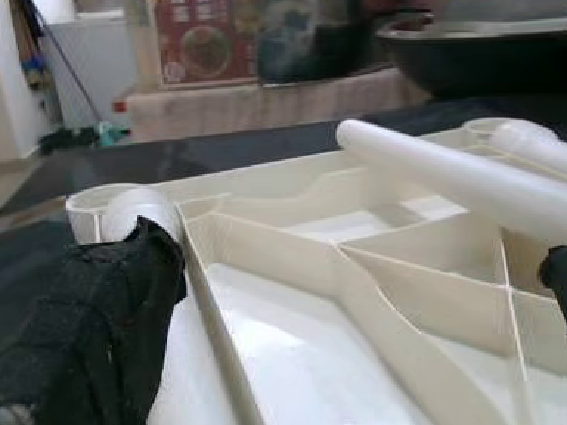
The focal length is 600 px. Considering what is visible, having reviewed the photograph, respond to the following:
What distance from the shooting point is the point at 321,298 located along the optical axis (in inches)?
12.51

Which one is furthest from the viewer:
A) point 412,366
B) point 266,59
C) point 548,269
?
point 266,59

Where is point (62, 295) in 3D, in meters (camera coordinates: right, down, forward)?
(-0.028, 0.010, 0.078)

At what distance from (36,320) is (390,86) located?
0.995m

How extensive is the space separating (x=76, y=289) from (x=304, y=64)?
3.178ft

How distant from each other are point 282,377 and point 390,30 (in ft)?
2.224

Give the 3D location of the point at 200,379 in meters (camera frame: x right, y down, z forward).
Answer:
(-0.029, 0.059, 0.217)

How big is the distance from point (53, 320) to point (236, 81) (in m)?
0.990

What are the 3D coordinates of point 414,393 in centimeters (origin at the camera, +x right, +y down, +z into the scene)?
(5.3, 7.3, 24.0)

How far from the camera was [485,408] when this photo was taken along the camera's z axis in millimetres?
200

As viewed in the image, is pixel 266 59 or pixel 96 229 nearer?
pixel 96 229

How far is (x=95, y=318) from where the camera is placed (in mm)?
75

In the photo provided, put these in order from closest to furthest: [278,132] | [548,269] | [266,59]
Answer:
[548,269] < [278,132] < [266,59]

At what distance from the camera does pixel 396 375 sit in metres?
0.252

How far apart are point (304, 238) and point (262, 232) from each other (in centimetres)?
3.4

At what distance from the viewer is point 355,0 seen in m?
1.030

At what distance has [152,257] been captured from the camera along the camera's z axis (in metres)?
0.096

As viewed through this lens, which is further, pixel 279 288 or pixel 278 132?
pixel 278 132

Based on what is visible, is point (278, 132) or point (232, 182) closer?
point (232, 182)

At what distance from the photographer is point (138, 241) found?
3.74 inches

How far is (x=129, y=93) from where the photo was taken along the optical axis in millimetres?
1040

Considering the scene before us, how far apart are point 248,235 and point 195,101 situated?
698 millimetres

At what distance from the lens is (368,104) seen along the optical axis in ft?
3.364
